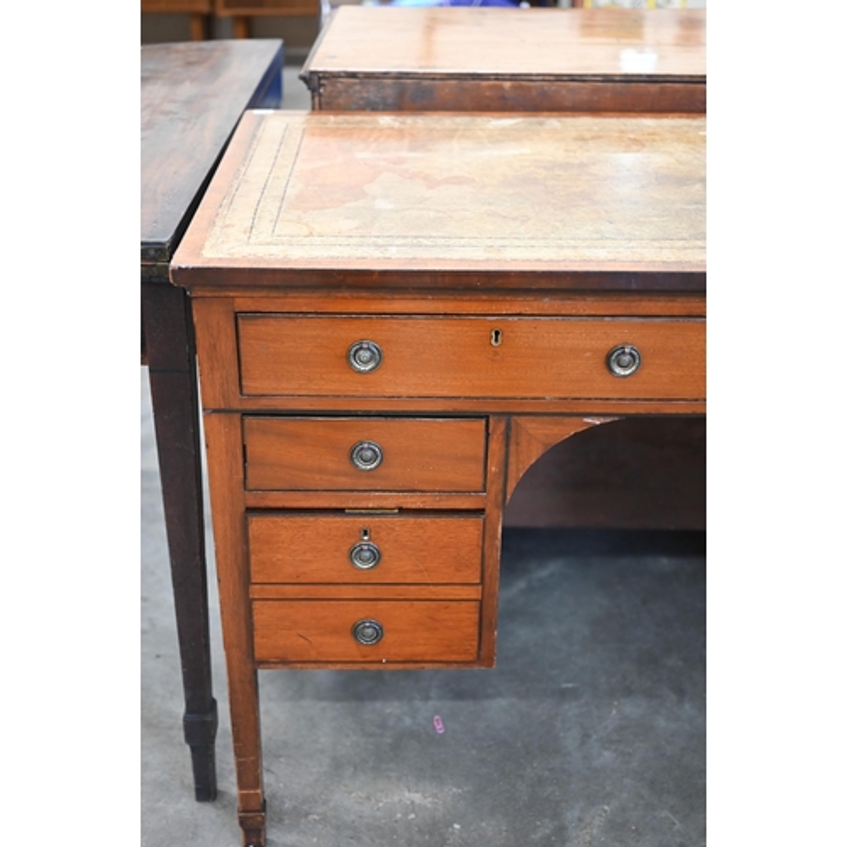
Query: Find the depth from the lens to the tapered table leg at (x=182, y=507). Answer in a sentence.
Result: Relative to the camera, the tapered table leg at (x=182, y=507) sits at a depth of 192.0 cm.
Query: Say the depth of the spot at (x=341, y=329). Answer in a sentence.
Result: The z-distance from the camera to the spot at (x=341, y=329) is 172.5 cm.
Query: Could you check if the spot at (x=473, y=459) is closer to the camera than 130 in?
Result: yep
